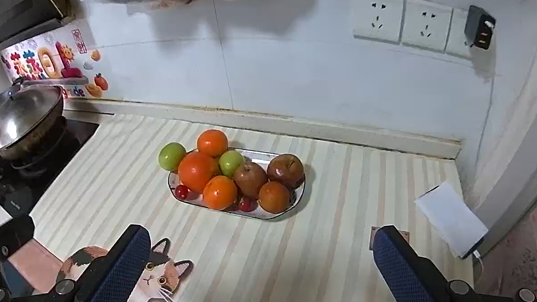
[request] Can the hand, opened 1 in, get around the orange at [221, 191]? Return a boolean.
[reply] false
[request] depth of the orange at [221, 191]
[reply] around 18.3 in
